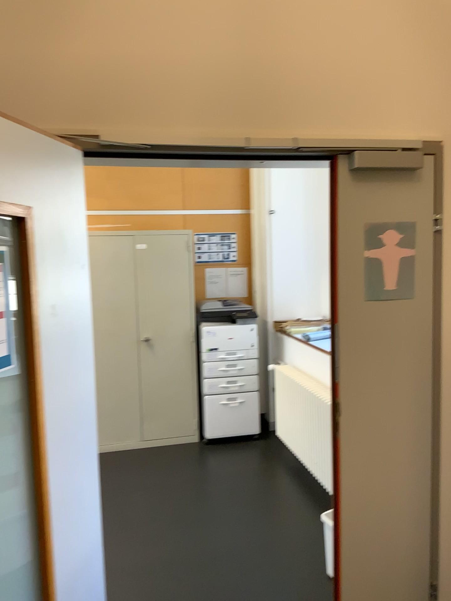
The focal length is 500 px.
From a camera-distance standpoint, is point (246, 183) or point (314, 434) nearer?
point (314, 434)

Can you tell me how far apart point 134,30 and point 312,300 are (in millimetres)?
3335

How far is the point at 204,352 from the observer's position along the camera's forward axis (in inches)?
170

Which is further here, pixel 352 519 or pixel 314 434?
pixel 314 434

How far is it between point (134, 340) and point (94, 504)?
109 inches

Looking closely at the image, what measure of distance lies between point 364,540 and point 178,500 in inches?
64.1

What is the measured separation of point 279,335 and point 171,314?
3.20 feet

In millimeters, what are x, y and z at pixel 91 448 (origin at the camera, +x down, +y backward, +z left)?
(478, -1552, 411)

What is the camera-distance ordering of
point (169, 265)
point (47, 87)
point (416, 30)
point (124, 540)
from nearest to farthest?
point (47, 87) < point (416, 30) < point (124, 540) < point (169, 265)

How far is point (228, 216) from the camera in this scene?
4.93 m

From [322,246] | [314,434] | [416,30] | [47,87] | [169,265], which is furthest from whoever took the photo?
[322,246]

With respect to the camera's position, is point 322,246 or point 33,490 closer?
point 33,490

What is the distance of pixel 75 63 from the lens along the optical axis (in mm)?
1659

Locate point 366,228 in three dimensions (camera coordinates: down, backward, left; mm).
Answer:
(-250, -1896, -536)

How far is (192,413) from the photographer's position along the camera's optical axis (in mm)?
4492

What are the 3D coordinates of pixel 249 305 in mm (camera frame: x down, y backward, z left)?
(112, -4980, -243)

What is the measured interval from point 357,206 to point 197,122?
669mm

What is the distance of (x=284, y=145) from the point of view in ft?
5.91

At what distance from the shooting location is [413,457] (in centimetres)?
201

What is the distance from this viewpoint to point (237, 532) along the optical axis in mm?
2930

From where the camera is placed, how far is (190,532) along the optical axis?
2.94m

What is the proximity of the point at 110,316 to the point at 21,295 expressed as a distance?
3.07 metres

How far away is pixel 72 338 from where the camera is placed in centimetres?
149
